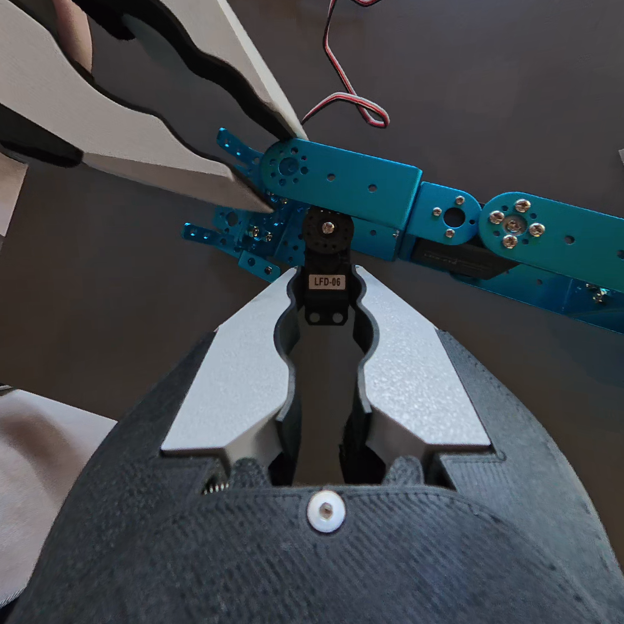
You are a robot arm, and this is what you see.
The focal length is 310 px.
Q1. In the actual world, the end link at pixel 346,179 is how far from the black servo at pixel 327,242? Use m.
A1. 0.026

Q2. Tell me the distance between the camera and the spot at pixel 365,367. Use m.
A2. 0.082

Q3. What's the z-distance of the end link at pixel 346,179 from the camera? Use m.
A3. 0.118

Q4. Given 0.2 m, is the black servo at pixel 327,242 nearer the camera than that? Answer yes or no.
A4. Yes.

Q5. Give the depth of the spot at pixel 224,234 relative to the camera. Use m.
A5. 0.159

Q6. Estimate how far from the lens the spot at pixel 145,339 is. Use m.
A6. 0.191

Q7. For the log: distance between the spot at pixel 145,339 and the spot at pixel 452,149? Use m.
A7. 0.212

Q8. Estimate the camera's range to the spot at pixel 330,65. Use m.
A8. 0.174

